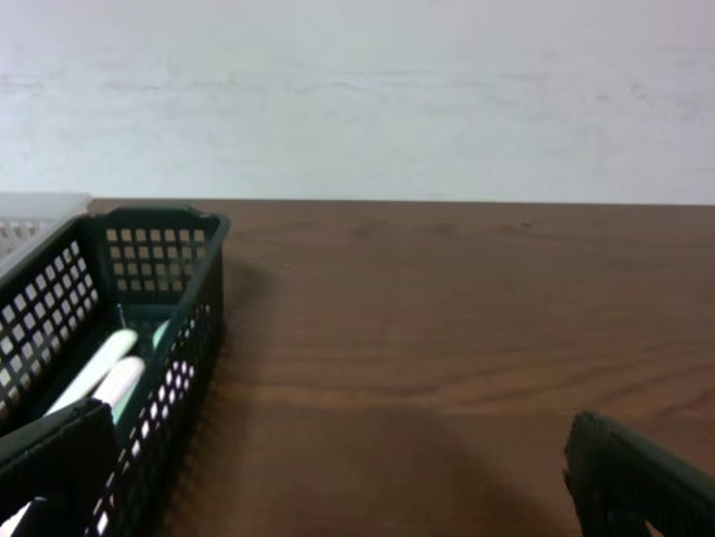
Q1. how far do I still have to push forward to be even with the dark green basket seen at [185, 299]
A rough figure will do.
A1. Around 7 inches.

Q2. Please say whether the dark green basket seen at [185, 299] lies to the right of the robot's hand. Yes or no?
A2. No.

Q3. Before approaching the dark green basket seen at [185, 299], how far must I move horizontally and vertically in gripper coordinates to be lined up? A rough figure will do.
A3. 4 inches left; 3 inches down.

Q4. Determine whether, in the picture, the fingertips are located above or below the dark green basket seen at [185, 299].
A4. Below.

